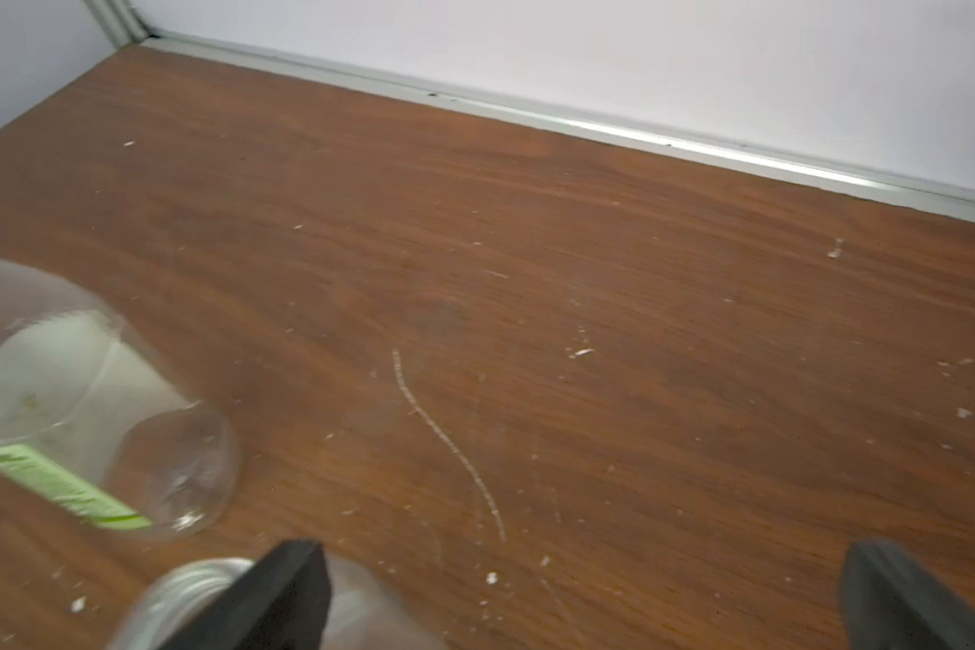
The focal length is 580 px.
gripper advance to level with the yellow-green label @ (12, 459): 11.1 cm
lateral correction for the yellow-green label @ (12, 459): left
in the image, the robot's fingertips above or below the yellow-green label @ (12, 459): below
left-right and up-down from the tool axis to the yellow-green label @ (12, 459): 22.8 cm to the left, 9.3 cm down
